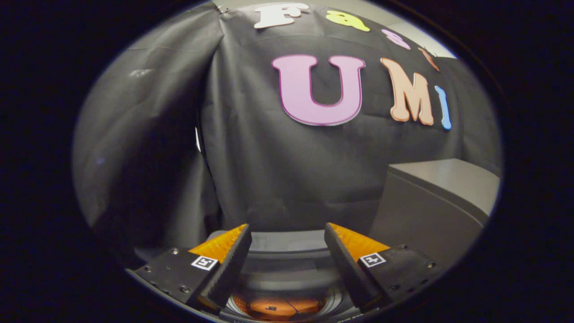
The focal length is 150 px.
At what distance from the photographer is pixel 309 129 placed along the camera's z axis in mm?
400

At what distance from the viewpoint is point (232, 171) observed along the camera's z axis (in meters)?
0.424

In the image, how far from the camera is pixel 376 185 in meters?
0.451

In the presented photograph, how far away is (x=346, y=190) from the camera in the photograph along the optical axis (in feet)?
1.493

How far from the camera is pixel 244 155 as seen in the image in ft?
1.351

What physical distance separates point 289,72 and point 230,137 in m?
0.276

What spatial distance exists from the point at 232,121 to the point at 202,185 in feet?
0.795

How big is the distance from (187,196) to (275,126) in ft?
1.146

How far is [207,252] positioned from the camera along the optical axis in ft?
0.251

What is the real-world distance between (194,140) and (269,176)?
275 millimetres

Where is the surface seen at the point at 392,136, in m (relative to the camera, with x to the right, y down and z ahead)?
(0.349, -0.122, 0.408)

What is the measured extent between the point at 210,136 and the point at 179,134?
4.03 inches

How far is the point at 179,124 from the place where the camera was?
29.2cm

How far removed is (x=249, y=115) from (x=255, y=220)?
40.5 cm

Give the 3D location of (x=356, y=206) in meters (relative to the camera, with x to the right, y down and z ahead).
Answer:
(0.238, 0.161, 0.480)

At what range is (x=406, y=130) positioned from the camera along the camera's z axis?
1.315ft

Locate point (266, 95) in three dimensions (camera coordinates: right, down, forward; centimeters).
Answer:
(-7.0, -22.9, 36.1)

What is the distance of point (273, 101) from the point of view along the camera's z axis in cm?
37.0

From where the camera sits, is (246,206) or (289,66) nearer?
(289,66)

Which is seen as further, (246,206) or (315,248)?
(246,206)
